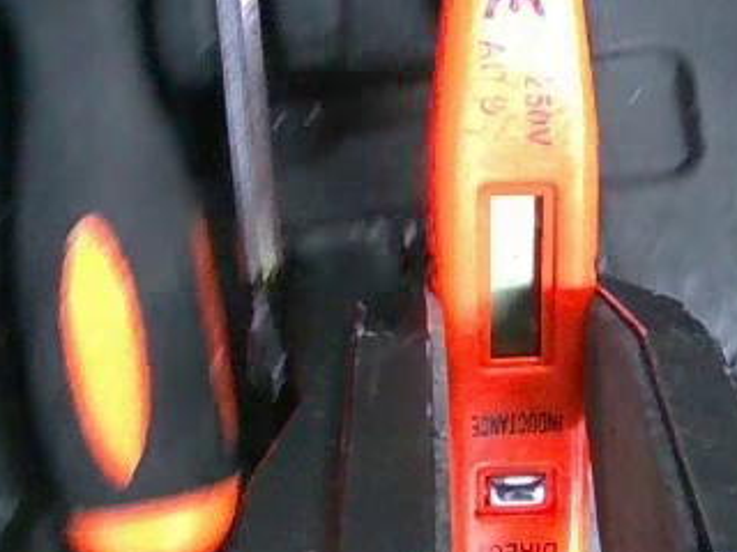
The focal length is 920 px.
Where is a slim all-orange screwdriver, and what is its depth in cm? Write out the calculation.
Location: (510, 164)
Edge pixels: (429, 180), (599, 180)
Apparent size = 599 − 429 = 170 px
True size ≈ 1.7 cm
Distance = focal length × true size ÷ apparent size = 920 × 1.7 ÷ 170 = 9.2 cm
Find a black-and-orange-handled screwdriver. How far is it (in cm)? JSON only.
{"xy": [127, 373], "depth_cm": 10.5}
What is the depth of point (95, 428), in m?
0.10
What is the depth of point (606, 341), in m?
0.09
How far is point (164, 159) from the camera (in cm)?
10.8
